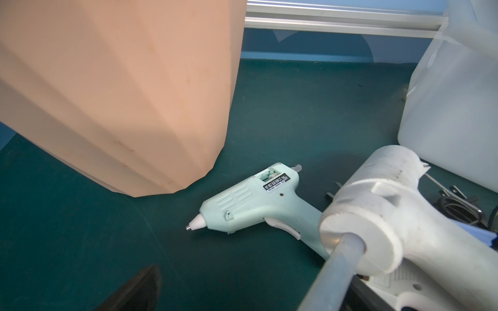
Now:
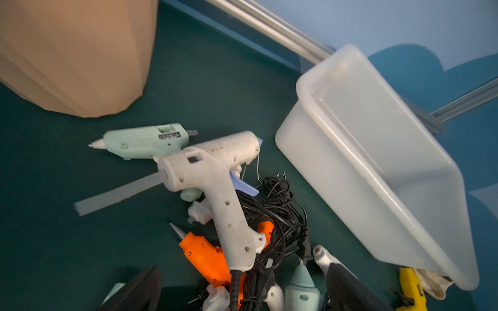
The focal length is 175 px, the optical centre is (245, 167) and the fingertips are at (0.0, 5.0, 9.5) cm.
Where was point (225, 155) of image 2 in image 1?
[411, 180]
